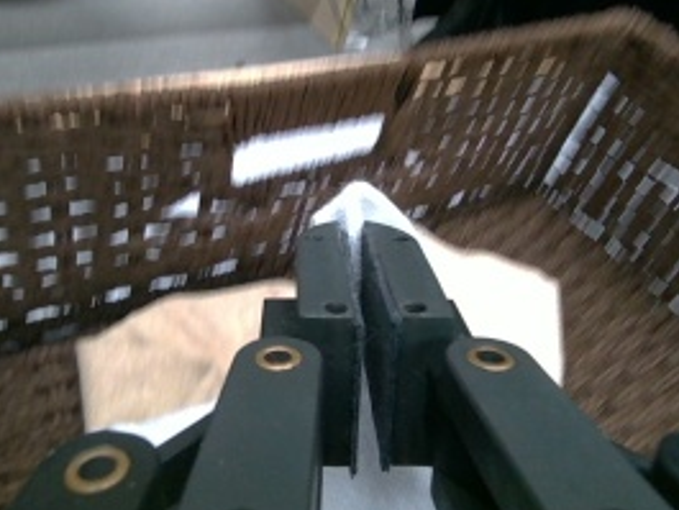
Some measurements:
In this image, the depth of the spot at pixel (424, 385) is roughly 8.3 cm.
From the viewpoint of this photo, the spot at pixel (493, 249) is 32.7 cm away.
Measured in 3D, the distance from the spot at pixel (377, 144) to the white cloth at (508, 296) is 10.0 cm.
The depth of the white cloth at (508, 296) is 28.4 cm.
